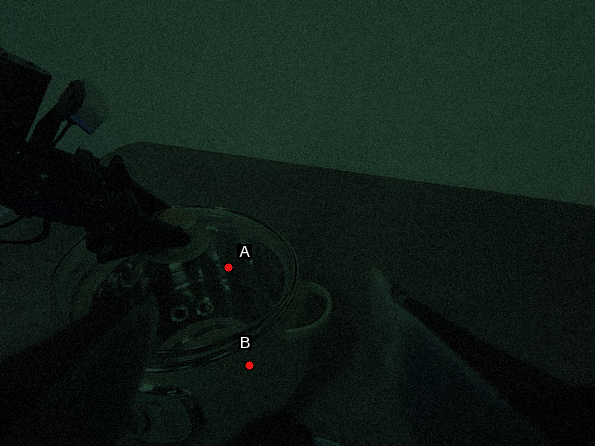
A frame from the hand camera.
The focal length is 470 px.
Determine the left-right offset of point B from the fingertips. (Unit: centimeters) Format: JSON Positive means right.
{"right_cm": -1.5}
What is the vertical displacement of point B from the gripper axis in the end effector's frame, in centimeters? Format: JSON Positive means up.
{"up_cm": -21.3}
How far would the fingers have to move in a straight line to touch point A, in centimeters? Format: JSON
{"answer_cm": 42.7}
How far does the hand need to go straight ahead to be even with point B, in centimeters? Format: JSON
{"answer_cm": 22.0}
